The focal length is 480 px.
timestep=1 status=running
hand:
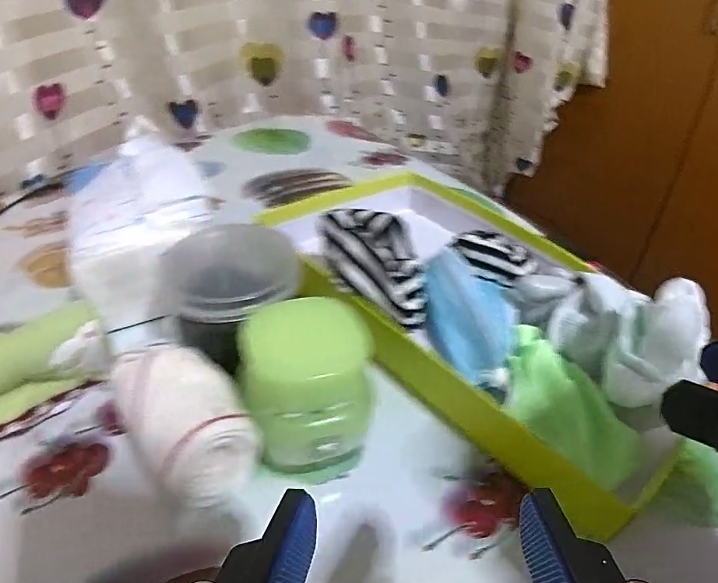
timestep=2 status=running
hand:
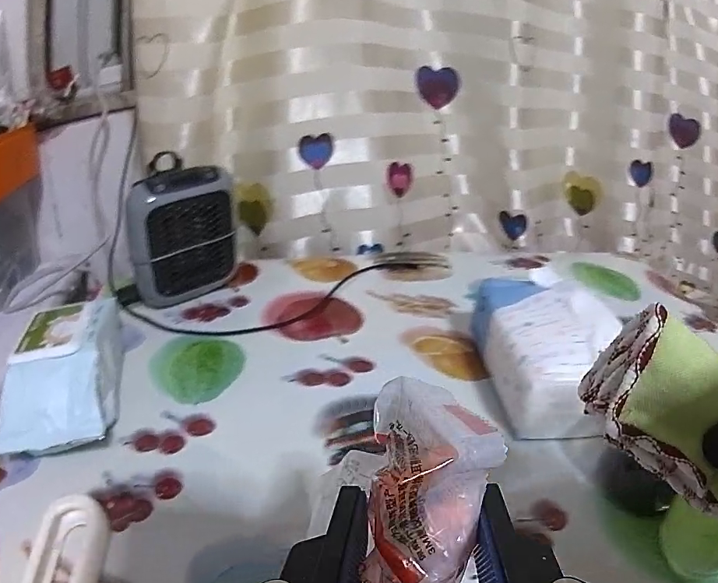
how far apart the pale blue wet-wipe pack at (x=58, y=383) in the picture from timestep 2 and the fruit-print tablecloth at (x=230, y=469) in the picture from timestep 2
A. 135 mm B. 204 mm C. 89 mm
A
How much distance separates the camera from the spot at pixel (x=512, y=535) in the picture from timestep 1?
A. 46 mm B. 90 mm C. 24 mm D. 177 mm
D
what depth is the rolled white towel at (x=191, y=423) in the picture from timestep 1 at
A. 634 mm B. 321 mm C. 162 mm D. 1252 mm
C
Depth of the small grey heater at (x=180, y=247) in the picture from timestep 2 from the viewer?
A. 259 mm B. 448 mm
B
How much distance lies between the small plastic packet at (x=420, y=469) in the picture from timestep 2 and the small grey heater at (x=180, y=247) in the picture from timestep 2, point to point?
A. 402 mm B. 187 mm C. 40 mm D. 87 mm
A
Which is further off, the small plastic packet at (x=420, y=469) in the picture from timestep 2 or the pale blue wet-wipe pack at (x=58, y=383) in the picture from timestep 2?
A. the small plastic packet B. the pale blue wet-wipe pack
B
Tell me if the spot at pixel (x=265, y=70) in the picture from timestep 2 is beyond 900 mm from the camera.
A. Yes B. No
B
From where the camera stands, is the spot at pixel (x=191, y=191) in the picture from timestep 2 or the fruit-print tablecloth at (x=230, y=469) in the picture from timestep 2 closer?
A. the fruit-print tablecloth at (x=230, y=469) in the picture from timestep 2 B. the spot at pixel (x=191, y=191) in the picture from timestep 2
A
